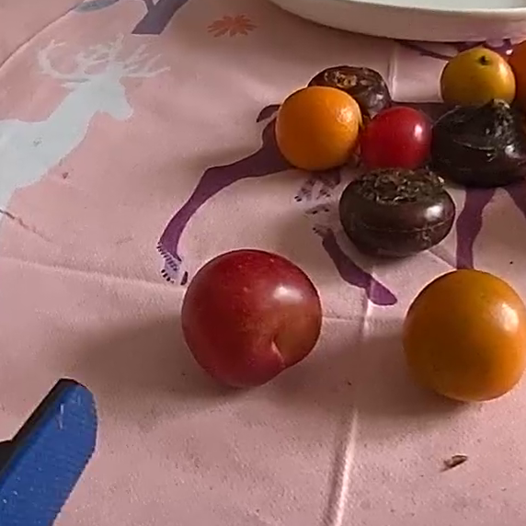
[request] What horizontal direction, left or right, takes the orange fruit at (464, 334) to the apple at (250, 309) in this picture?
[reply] Left.
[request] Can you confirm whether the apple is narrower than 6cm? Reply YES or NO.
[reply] YES.
